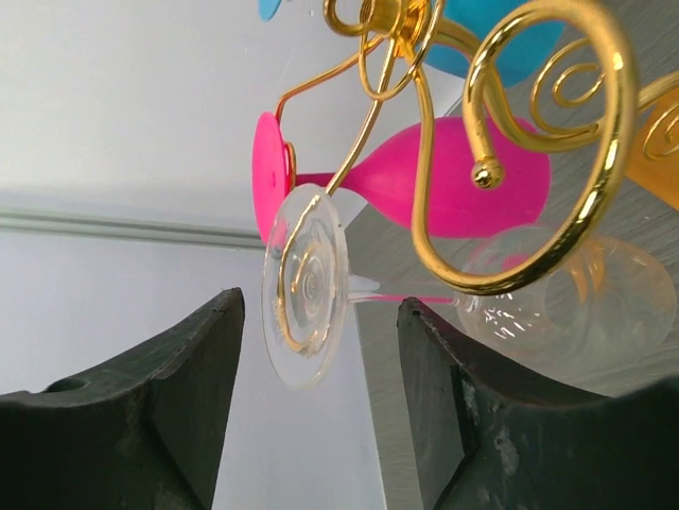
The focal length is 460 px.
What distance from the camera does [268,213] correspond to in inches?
10.38

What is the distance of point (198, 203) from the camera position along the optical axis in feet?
2.60

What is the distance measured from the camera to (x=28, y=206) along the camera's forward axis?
0.73m

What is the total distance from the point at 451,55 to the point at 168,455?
0.27 m

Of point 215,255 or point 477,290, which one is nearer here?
point 477,290

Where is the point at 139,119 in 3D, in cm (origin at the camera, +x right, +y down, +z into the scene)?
(-26.8, -18.1, 60.4)

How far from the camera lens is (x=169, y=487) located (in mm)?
82

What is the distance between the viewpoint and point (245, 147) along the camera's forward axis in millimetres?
679

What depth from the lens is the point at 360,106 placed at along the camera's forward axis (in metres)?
0.64

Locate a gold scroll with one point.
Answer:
(511, 138)

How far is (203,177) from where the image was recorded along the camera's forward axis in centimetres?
73.0

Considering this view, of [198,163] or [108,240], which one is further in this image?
[108,240]

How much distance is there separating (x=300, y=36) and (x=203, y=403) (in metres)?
0.51

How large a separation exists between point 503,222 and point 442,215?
4.2 cm

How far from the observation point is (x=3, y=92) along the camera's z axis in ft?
1.76

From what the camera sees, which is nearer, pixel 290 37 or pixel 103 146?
pixel 290 37

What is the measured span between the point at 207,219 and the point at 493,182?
801mm

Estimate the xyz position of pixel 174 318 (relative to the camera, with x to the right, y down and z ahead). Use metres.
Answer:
(-0.287, 0.110, 0.786)
